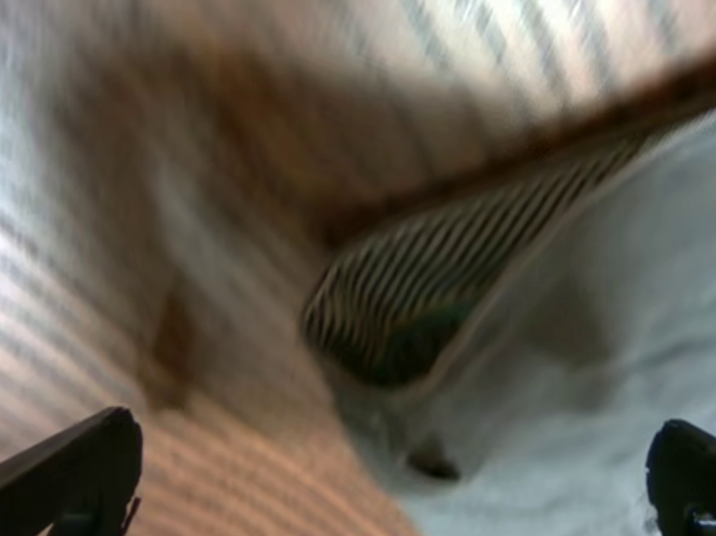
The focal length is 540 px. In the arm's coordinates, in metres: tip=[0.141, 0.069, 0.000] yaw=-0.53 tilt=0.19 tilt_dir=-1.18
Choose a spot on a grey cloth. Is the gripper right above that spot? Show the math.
Grey cloth: pixel (713, 304)
Spot straight below the gripper: (383, 381)
Offset right in the picture ≈ 0.067 m
Offset up in the picture ≈ 0.013 m
Picture right, in the arm's axes = (cos(yaw), sin(yaw)) = (cos(-0.53), sin(-0.53)) = (0.863, -0.506)
Picture up, in the arm's axes = (-sin(yaw), cos(yaw)) = (0.506, 0.863)
Move = offset right * picture right + offset up * picture up = 0.067 * (0.863, -0.506) + 0.013 * (0.506, 0.863) = (0.064, -0.023) m
Goal = tip + move = (0.141, 0.069) + (0.064, -0.023) = (0.205, 0.046) m
Length of the move = sqrt(0.064^2 + (-0.023)^2) = 0.068 m
Lined up (within 0.02 m)? 0.068 >= 0.02, so no
